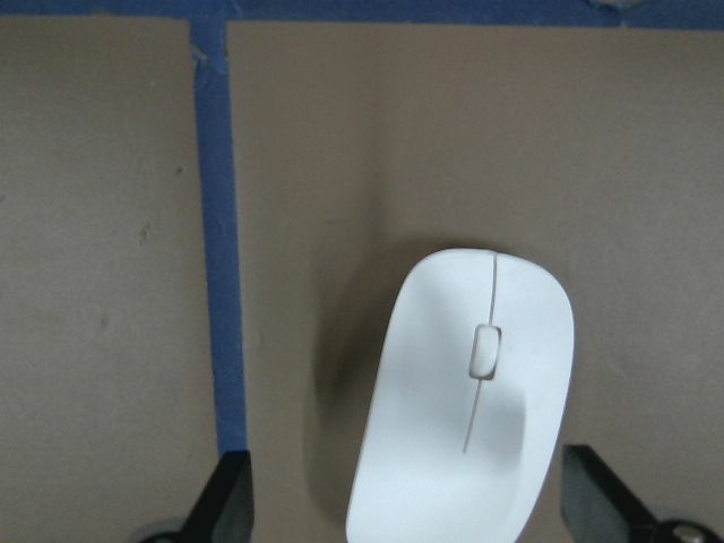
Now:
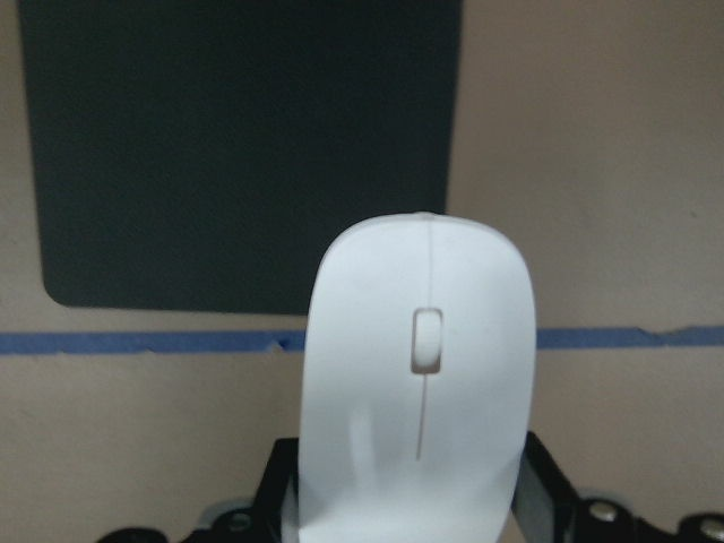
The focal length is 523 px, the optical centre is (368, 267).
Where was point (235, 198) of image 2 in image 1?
out of view
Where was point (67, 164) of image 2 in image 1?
out of view
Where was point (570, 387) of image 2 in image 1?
[476, 104]
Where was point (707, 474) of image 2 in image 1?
[699, 265]
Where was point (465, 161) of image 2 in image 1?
out of view
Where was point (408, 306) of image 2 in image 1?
moved
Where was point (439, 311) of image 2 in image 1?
moved
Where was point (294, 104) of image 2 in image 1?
out of view
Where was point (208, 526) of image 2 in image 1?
on the gripper
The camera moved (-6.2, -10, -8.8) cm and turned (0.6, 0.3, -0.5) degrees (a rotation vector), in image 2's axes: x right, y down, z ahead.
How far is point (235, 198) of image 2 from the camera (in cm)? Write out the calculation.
In image 1: out of view, so can't triangulate
Depth ~ 20.6 cm
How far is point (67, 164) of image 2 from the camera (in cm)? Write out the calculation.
In image 1: out of view, so can't triangulate
Depth ~ 20.1 cm
